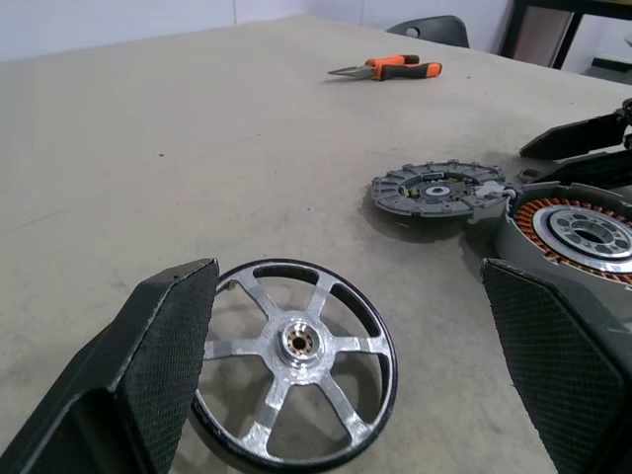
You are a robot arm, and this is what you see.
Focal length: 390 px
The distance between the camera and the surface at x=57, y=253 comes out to 21.6 cm.
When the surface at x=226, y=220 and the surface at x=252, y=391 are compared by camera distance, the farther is the surface at x=226, y=220.
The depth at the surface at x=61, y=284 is 19.8 cm.
